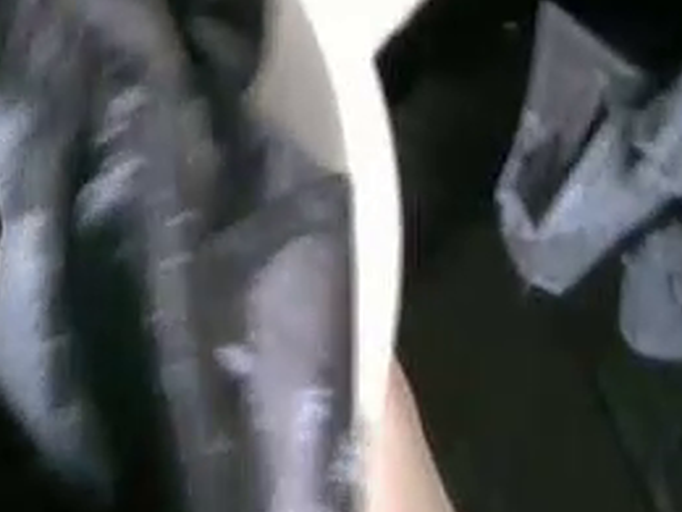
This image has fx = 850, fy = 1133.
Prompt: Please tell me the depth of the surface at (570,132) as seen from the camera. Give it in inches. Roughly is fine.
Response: Somewhere near 13 inches.

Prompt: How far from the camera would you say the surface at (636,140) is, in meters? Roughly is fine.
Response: About 0.31 meters.

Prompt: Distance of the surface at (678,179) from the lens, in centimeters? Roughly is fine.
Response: 32 centimeters, roughly.

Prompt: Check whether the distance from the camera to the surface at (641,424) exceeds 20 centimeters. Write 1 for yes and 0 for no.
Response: 1

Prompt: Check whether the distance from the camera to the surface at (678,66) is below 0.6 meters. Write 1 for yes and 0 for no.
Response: 1

